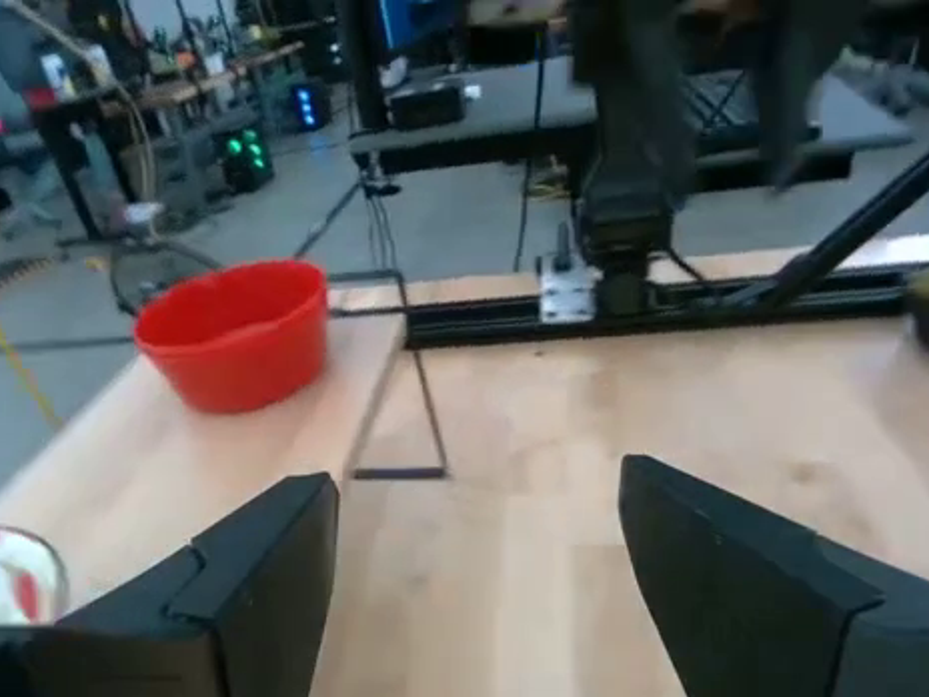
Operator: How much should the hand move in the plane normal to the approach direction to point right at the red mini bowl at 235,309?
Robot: Move the gripper 0.131 m to the left and 0.057 m down.
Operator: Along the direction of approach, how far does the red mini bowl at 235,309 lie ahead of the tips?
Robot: Something like 0.328 m.
